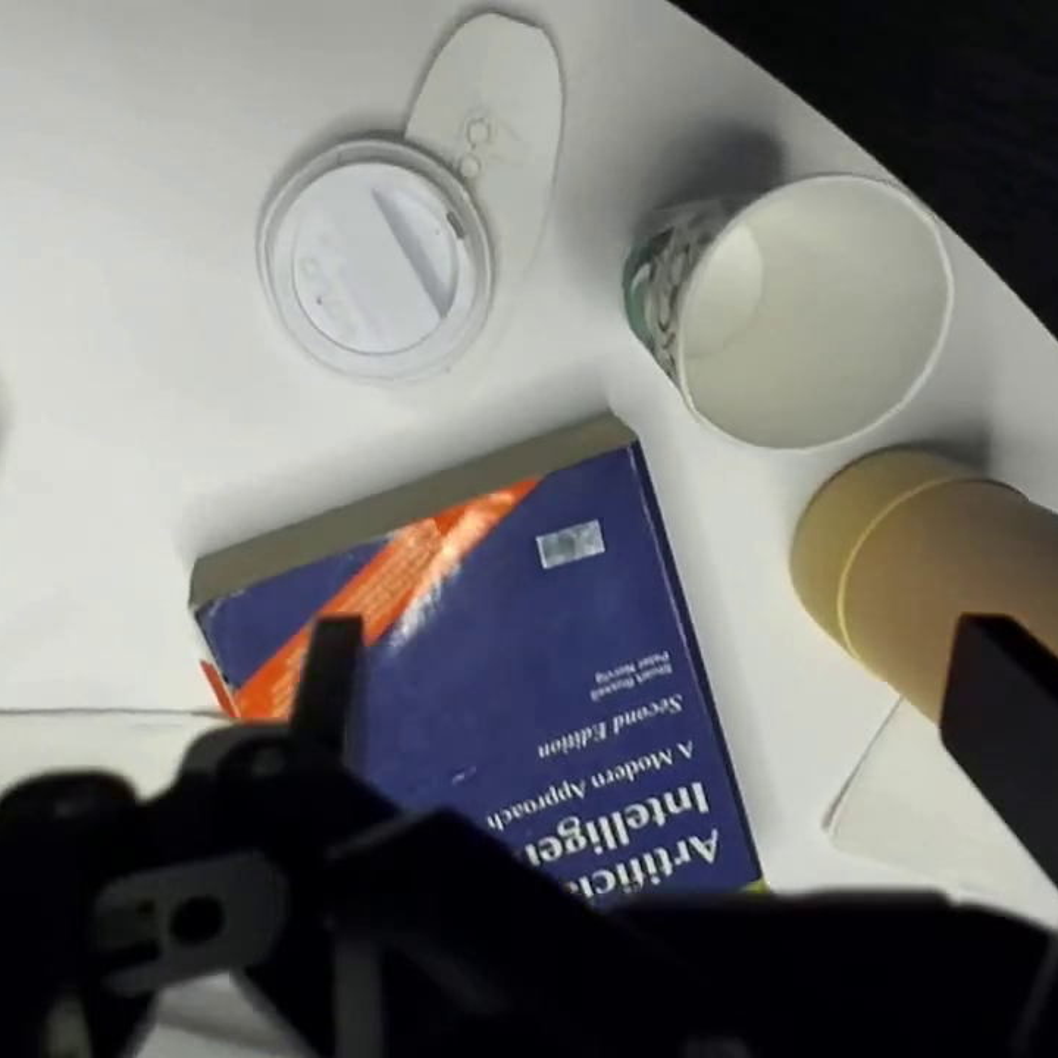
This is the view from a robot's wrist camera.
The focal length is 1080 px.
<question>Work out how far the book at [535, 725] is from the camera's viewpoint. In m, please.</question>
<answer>0.448 metres.</answer>
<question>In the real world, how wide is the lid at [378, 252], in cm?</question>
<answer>9.2 centimetres.</answer>
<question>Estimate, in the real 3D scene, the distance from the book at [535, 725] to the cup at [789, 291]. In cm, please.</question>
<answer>19.9 centimetres.</answer>
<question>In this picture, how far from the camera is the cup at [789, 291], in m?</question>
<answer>0.412 metres.</answer>
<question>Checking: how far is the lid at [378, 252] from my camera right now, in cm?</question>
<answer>41.4 centimetres.</answer>
